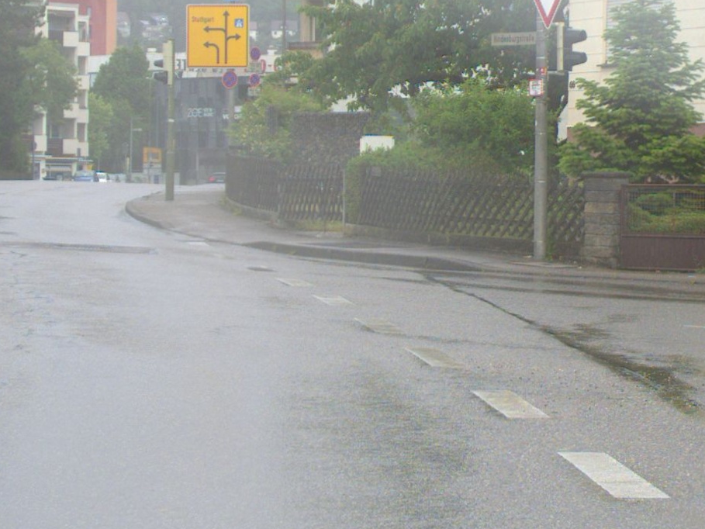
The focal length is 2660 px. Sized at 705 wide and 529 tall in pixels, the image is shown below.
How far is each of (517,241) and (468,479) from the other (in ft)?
69.4

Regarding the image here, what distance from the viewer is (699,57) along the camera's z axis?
32.6 m

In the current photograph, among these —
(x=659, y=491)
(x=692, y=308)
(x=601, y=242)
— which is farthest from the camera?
(x=601, y=242)

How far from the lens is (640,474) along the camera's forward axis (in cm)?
1229

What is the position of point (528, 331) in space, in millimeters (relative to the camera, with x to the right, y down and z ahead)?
(1360, 515, 20558)

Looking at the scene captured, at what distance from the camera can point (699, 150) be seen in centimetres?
3193

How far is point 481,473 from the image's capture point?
12133mm

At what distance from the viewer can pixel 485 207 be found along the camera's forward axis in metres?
33.7

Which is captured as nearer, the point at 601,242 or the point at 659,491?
the point at 659,491

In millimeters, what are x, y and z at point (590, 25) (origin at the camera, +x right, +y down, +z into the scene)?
(3502, -3494, 38982)

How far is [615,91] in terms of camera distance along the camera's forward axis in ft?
107

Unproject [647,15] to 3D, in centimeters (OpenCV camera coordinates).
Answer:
(363, -304, 3251)

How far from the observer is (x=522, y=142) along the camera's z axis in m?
36.5

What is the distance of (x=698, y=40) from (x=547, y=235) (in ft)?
9.92

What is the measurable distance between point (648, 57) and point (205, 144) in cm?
3132

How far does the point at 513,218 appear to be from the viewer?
33109 mm

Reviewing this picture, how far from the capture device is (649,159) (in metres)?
32.1

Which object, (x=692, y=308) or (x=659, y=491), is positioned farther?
(x=692, y=308)

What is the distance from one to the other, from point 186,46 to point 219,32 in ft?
37.7

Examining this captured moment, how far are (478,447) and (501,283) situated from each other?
570 inches

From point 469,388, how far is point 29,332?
172 inches

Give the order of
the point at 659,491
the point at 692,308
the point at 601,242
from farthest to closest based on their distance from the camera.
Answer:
the point at 601,242, the point at 692,308, the point at 659,491
